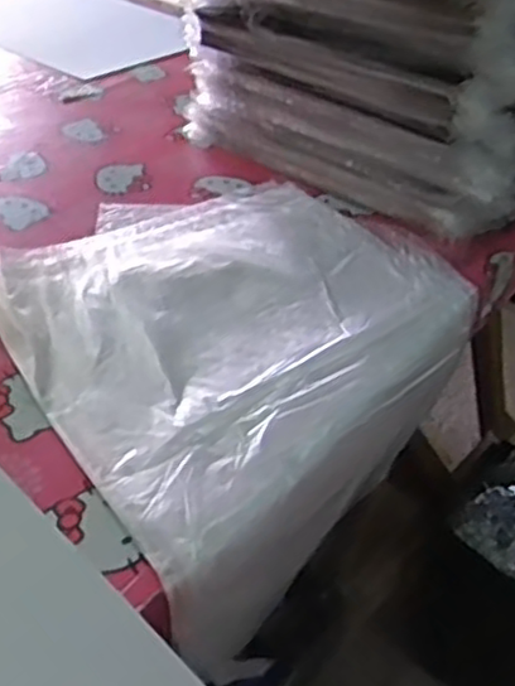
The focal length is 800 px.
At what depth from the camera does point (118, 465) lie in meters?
0.652

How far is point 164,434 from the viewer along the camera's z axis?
68.1 cm

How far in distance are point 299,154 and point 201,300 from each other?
0.318 m

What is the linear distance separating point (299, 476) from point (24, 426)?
23.4 cm

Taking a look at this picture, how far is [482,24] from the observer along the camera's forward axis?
0.806 meters

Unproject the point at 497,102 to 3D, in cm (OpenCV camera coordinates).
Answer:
(27.1, -27.1, 87.0)

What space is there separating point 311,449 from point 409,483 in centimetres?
82.5

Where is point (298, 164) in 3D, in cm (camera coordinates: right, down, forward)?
(5.5, -23.9, 104.8)

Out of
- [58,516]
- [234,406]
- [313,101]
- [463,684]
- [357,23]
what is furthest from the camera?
[463,684]

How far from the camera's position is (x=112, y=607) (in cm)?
54.5

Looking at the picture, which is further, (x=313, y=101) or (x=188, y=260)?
(x=313, y=101)

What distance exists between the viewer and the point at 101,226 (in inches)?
37.16

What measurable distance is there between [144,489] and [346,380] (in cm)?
21.6

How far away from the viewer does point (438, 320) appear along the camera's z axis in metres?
0.829

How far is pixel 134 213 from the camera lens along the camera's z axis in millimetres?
968

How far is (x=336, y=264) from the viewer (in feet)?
2.965

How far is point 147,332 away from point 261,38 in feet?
1.436

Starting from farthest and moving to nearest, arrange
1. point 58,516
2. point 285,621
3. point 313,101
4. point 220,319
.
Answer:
1. point 285,621
2. point 313,101
3. point 220,319
4. point 58,516

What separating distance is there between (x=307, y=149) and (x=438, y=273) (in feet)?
0.861

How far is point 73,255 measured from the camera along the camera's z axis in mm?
872

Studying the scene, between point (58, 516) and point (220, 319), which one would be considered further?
point (220, 319)

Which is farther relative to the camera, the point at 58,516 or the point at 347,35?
the point at 347,35

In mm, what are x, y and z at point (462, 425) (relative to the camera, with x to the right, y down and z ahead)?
(482, 192, 1878)
